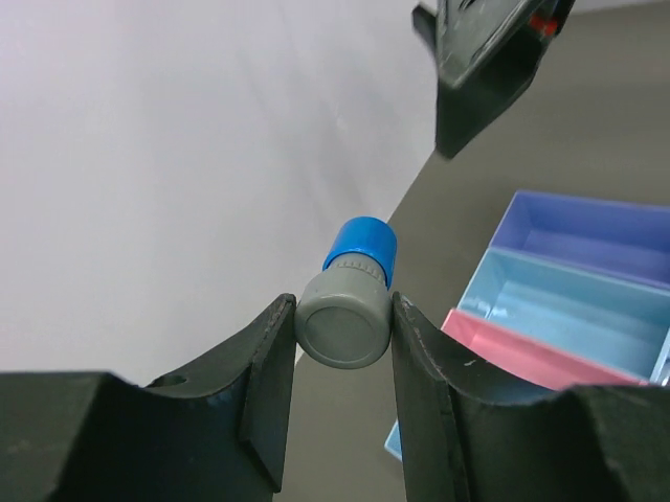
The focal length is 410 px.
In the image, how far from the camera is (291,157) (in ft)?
1.60

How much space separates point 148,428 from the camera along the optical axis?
44mm

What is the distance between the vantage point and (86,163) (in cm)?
35.6

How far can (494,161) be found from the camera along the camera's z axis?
0.57 meters

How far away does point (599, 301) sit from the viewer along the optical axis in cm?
38.7

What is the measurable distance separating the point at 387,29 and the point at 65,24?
36.3cm

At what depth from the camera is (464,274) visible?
19.92 inches

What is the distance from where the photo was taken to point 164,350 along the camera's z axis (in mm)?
451

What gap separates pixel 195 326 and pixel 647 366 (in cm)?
45.0

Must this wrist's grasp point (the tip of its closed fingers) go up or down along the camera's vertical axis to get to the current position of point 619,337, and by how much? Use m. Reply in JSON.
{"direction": "down", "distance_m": 0.061}

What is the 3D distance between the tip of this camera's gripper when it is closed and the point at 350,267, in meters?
0.01

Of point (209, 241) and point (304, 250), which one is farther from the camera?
point (304, 250)

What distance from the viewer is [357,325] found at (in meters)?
0.13

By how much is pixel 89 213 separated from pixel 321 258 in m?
0.28

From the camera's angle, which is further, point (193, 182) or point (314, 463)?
point (314, 463)

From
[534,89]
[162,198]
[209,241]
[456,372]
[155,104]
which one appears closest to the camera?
[456,372]

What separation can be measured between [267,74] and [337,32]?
0.358ft

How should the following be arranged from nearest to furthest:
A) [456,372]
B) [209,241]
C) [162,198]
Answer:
[456,372] → [162,198] → [209,241]

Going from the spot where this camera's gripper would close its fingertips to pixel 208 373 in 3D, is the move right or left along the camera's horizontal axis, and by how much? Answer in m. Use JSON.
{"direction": "left", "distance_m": 0.026}

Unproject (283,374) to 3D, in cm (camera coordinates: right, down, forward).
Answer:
(-1.5, 3.3, 11.0)

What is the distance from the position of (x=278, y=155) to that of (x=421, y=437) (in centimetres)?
43.0

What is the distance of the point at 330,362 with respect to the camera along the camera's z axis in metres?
0.14

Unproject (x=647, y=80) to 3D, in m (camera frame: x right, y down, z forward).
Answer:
(0.378, -0.212, 0.498)

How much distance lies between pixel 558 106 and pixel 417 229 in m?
0.25

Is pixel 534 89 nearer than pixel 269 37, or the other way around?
pixel 269 37

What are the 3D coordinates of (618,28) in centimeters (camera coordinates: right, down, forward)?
(38.7, -31.0, 56.3)

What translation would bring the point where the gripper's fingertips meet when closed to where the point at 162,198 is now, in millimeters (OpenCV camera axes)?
(-178, -72, 256)
